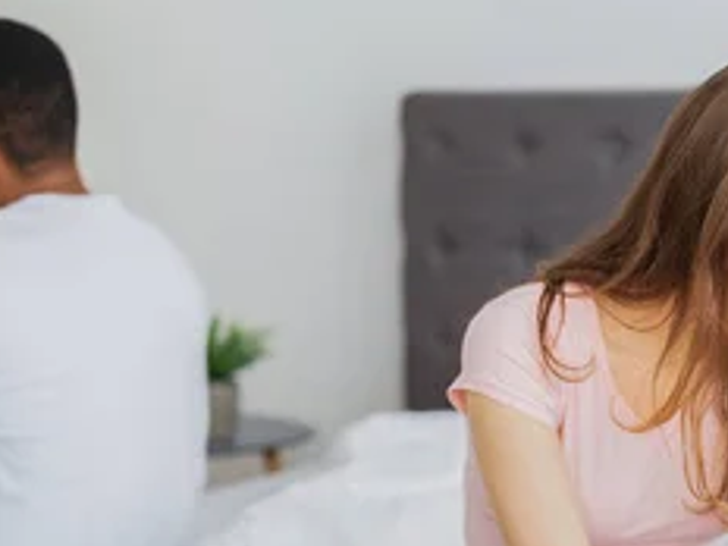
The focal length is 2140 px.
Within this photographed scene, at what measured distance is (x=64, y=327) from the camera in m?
2.43

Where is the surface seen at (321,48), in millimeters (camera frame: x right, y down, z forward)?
(-77, -412, 4001)

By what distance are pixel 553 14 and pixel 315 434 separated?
0.85 m

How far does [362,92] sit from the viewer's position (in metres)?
3.94

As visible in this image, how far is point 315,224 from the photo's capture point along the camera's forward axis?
405 cm

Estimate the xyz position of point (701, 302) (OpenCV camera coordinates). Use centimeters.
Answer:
(27, 2, 170)

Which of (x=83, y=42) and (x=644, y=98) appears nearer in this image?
(x=644, y=98)

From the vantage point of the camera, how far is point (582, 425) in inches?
68.3

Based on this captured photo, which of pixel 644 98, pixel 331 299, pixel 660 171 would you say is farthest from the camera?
pixel 331 299

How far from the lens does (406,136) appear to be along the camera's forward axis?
375cm

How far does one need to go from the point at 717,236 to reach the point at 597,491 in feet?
0.78

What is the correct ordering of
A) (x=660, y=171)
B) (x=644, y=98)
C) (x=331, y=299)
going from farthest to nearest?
1. (x=331, y=299)
2. (x=644, y=98)
3. (x=660, y=171)

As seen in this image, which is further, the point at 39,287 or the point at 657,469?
the point at 39,287

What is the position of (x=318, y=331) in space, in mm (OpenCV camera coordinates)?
(-85, 110, 4063)

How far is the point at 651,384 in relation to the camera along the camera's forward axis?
1.75m

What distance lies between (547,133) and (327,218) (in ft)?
2.05

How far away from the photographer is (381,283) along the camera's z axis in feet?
12.9

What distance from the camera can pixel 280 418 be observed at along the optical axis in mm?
3950

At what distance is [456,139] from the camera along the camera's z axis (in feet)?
12.0

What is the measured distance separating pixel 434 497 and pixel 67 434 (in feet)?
1.40

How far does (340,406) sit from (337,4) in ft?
2.43

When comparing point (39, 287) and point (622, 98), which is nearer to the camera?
point (39, 287)

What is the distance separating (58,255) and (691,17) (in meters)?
1.39
